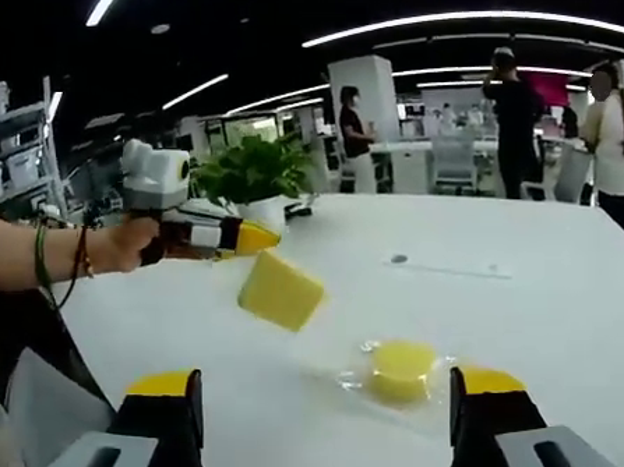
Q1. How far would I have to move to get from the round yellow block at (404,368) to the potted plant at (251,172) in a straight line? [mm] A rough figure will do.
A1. 605 mm

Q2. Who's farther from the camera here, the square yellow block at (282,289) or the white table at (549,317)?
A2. I think the white table.

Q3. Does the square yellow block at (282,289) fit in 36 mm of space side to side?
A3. no

